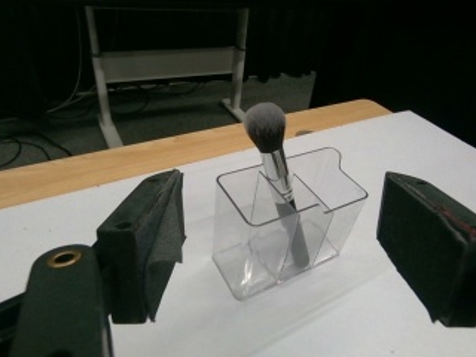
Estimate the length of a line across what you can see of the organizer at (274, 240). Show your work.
Actual size ≈ 14.4 cm
Opposite edges: (213, 245), (355, 183)
Apparent size = √((355 - 213)² + (245 - 183)²) = 155 px
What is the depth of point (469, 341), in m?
0.287
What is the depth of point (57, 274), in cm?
6.0
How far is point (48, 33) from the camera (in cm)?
156.5
